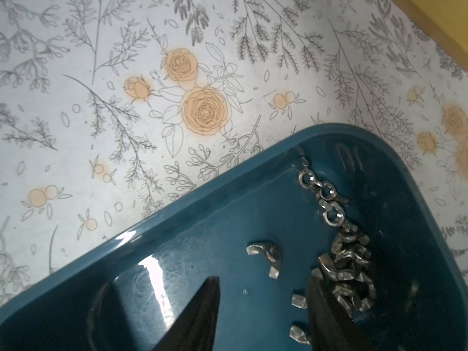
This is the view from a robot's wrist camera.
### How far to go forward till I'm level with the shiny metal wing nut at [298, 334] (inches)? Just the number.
1.1

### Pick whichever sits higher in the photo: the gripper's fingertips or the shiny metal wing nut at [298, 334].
the gripper's fingertips

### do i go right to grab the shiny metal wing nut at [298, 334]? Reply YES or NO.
YES

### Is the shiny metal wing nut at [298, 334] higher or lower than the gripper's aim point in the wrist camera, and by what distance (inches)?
down: 3.6

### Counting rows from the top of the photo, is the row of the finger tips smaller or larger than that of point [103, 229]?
larger

